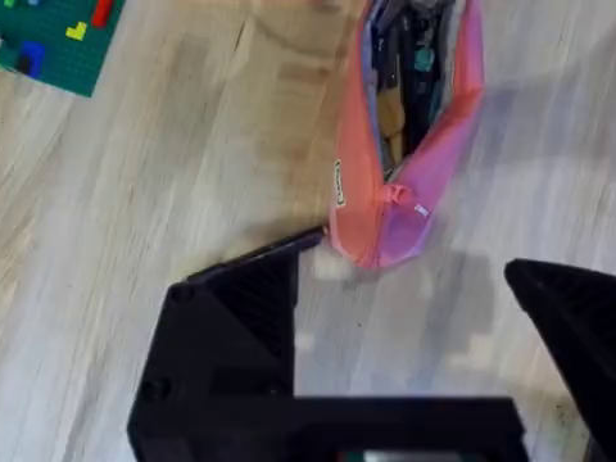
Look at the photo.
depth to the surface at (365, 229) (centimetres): 33.9
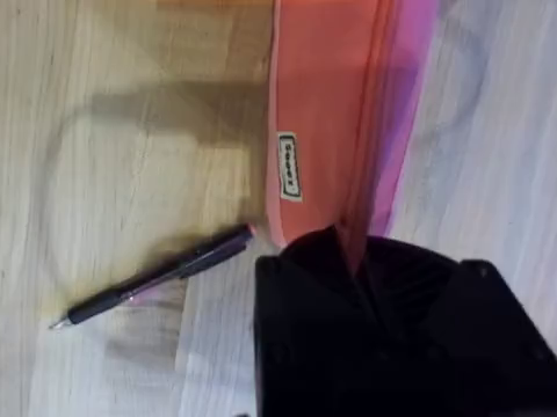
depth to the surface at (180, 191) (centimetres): 26.4
